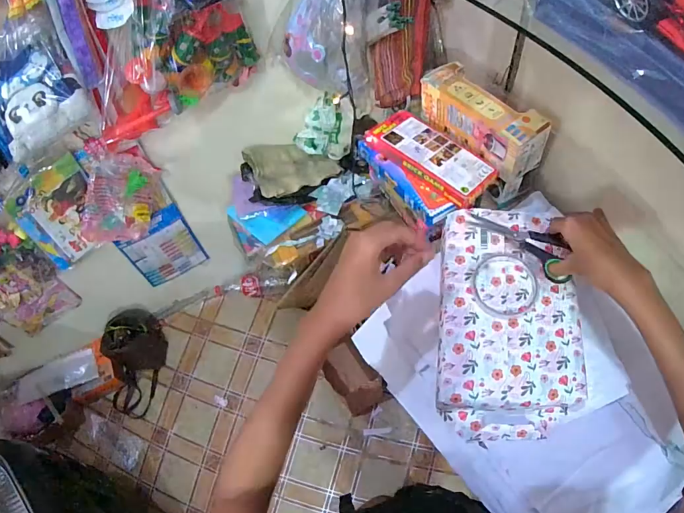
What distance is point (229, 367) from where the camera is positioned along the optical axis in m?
1.581

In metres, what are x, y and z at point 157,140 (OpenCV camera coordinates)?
(-0.558, -0.343, 1.094)

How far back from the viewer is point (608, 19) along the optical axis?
17.0 centimetres

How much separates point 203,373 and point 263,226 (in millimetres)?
787

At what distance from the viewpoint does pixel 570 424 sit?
17.06 inches

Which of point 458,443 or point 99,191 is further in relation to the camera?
point 99,191

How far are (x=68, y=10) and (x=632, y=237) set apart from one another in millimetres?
1086

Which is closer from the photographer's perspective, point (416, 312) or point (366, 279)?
point (366, 279)

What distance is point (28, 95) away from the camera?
1.973ft

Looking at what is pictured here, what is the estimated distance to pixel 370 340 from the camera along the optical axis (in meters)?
0.592

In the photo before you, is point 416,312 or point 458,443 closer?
point 458,443

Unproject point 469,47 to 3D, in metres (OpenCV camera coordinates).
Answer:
(0.204, -0.352, 0.591)

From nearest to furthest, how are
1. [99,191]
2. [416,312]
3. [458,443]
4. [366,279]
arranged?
[366,279], [458,443], [416,312], [99,191]

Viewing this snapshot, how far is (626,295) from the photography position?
1.069ft

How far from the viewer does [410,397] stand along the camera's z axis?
1.771ft

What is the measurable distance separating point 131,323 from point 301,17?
4.484 feet

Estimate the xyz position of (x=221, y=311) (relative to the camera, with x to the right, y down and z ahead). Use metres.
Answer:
(-0.524, 0.232, 1.691)

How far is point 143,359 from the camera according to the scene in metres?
1.561

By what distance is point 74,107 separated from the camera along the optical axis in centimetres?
67.5

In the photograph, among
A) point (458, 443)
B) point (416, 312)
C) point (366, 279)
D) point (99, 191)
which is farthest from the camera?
point (99, 191)

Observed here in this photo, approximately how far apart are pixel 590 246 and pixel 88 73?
0.956m

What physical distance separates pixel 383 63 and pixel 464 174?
0.293 metres

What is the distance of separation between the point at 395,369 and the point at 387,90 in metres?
0.483
